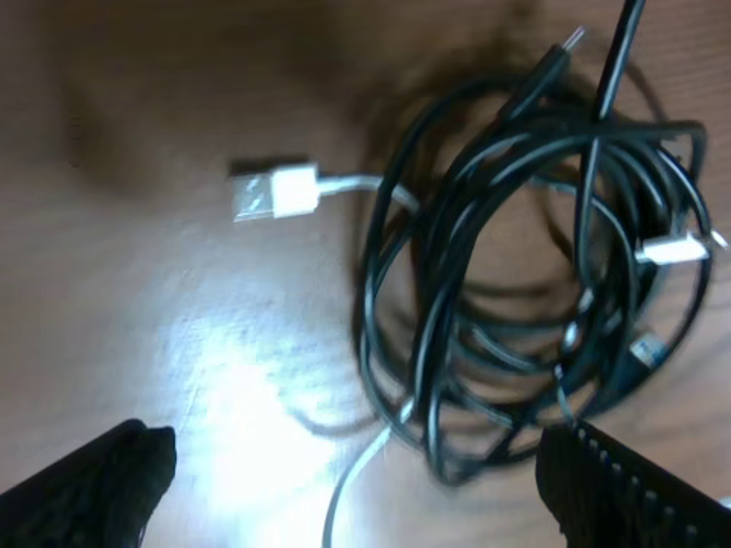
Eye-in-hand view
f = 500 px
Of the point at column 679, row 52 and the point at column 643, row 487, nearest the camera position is the point at column 643, row 487.
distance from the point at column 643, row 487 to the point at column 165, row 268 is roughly 137 mm
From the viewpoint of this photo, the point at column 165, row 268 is 155 mm away.
